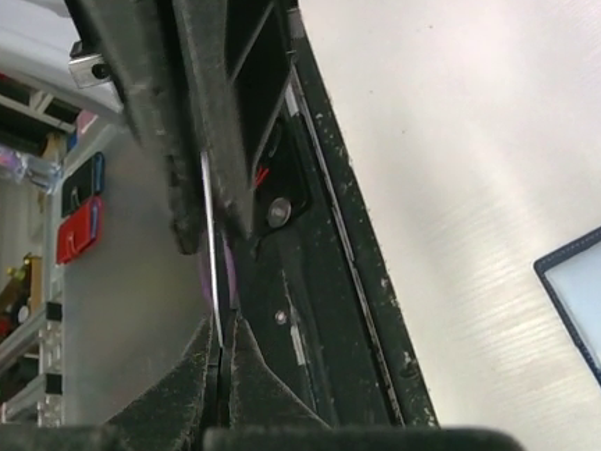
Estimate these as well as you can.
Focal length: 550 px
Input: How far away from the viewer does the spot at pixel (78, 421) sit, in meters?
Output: 0.692 meters from the camera.
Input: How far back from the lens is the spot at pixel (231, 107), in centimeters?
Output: It's about 12.7 centimeters away.
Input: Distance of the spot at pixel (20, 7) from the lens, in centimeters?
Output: Maybe 38.2 centimeters.
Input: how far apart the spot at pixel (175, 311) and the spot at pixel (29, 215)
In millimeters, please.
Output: That's roughly 2297 millimeters.
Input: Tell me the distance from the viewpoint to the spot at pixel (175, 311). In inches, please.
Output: Approximately 23.8 inches.
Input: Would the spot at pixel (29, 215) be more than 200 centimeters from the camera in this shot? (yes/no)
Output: Yes.
